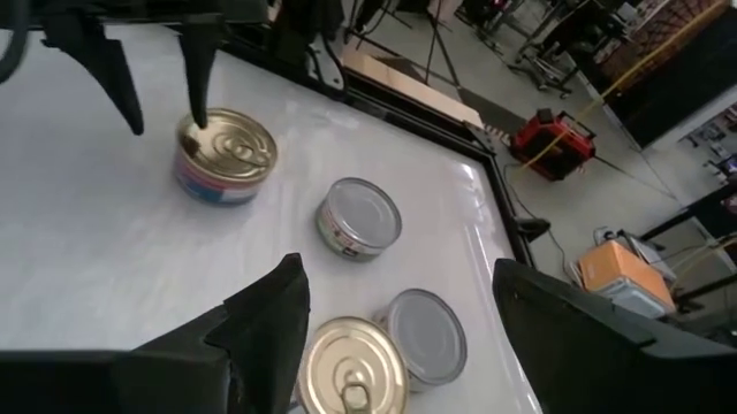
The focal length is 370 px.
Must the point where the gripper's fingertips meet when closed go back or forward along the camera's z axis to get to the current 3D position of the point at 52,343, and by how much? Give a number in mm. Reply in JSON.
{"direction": "forward", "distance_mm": 111}

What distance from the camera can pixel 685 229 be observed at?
123.04 inches

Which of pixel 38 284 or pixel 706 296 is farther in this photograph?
pixel 706 296

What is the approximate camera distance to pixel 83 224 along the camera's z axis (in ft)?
0.875

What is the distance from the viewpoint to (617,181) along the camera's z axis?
3766 millimetres

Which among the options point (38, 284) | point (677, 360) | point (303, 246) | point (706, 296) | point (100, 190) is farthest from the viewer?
point (706, 296)

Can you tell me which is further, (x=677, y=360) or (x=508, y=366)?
(x=508, y=366)

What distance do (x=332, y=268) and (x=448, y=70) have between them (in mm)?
3195

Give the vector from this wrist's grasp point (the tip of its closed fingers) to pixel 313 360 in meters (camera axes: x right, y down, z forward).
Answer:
(-0.051, 0.084, 0.143)

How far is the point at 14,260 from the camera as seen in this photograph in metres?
0.234

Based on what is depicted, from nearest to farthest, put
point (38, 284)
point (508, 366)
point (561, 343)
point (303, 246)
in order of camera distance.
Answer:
point (561, 343) → point (38, 284) → point (303, 246) → point (508, 366)

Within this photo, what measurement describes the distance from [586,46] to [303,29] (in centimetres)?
472.7

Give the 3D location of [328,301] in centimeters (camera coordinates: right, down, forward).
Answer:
(-4.0, 8.3, 33.3)

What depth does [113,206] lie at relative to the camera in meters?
0.286

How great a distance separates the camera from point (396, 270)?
1.303 ft

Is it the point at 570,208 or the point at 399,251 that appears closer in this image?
the point at 399,251

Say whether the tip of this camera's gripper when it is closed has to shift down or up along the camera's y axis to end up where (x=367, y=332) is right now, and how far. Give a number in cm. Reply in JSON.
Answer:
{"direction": "down", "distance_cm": 7.6}

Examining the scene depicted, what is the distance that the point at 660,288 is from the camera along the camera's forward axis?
2.193 m

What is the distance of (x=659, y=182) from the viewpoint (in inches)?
177.69

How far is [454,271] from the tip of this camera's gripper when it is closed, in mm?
349

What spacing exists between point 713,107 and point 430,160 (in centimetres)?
574.4

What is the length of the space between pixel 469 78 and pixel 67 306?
138.01 inches

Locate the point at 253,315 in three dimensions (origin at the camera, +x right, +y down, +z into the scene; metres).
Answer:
(-0.022, 0.020, 0.069)

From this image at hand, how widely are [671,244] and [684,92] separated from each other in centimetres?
283.4

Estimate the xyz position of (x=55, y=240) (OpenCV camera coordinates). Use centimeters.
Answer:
(-21.8, 2.2, 25.2)

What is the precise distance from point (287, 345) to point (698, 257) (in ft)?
13.003

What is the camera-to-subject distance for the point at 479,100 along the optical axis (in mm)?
3167
